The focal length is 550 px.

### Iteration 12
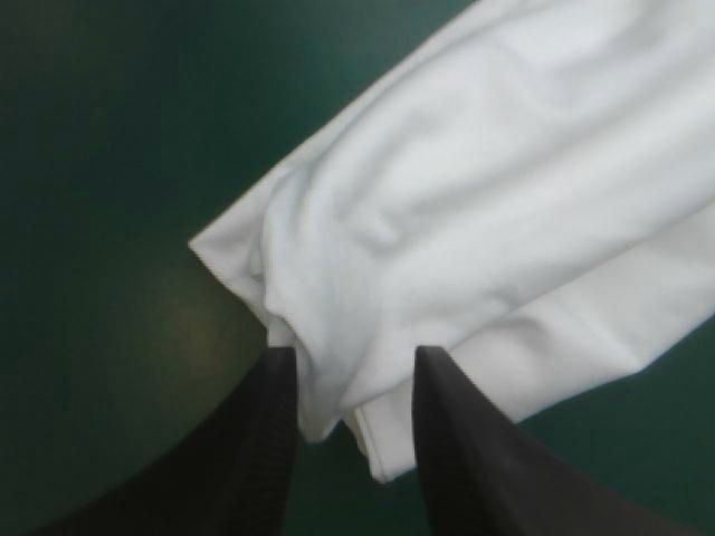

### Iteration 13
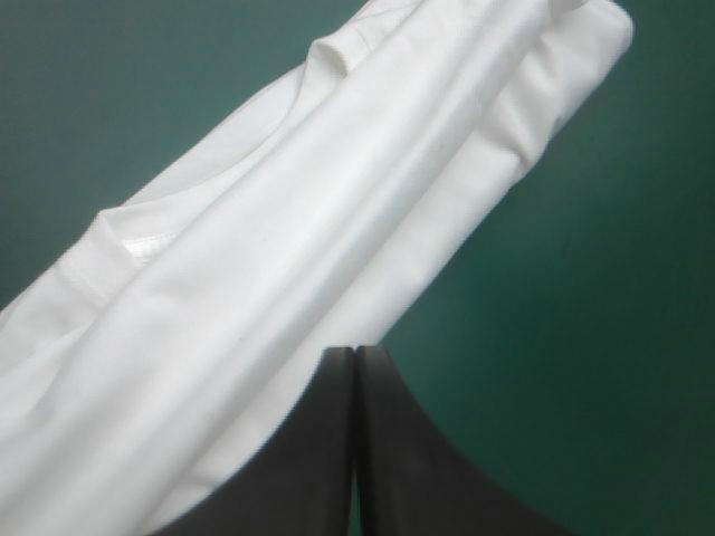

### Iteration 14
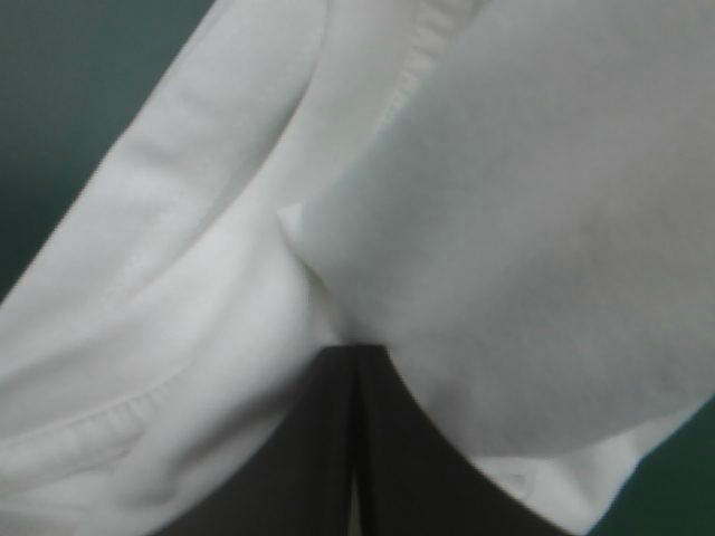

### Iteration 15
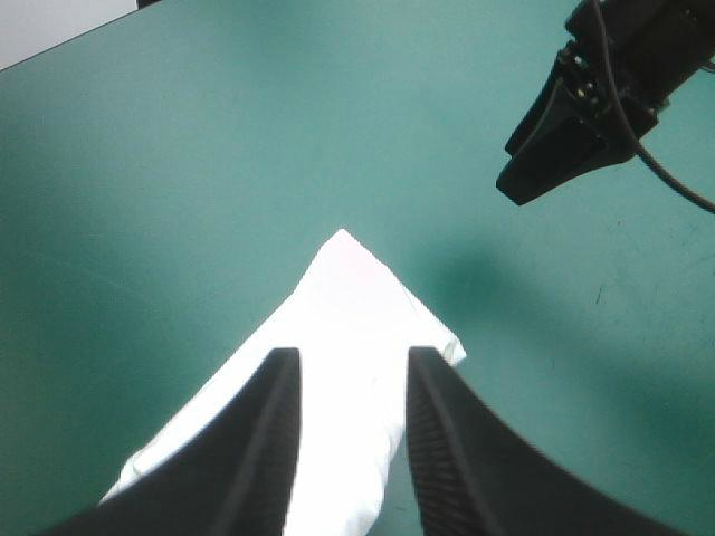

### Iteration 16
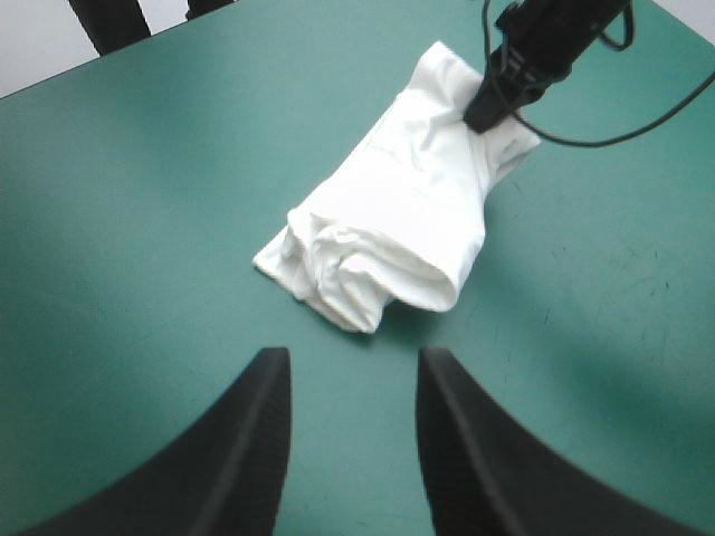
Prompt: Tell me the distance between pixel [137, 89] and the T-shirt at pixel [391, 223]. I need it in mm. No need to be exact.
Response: 353

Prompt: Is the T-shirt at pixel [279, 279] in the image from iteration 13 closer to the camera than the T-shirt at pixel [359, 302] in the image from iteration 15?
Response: Yes.

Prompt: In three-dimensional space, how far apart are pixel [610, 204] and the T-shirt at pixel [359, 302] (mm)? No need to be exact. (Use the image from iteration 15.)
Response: 250

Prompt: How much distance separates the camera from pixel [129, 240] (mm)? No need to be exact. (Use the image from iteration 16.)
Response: 518

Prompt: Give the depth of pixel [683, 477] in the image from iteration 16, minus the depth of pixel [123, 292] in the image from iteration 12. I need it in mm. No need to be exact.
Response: 218

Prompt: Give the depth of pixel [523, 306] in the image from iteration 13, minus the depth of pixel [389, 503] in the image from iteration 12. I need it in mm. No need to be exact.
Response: 91

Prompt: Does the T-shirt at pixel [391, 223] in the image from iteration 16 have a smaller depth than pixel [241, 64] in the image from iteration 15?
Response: Yes.

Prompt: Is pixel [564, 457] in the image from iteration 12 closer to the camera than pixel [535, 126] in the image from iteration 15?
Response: Yes.

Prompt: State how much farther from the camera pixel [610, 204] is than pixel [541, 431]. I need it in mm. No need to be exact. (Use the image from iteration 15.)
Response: 87

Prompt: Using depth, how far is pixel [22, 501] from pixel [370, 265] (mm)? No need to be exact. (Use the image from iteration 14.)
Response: 82

